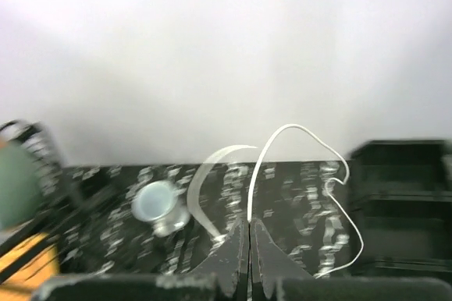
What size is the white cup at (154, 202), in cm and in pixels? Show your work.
Actual size ≈ 11.1 cm
Endpoints: (145, 185), (171, 233)
Size in the image = √((171 − 145)² + (233 − 185)²) = 55 px
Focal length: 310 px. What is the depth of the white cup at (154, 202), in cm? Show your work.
Distance from the camera = focal length × actual size / size in the image = 310 × 11.1 / 55 = 62.6 cm
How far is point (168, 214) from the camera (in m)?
0.60
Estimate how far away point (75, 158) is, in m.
0.79
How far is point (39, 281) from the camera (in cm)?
62.0
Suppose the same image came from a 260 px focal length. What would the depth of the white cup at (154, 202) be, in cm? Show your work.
Distance from the camera = focal length × actual size / size in the image = 260 × 11.1 / 55 = 52.5 cm
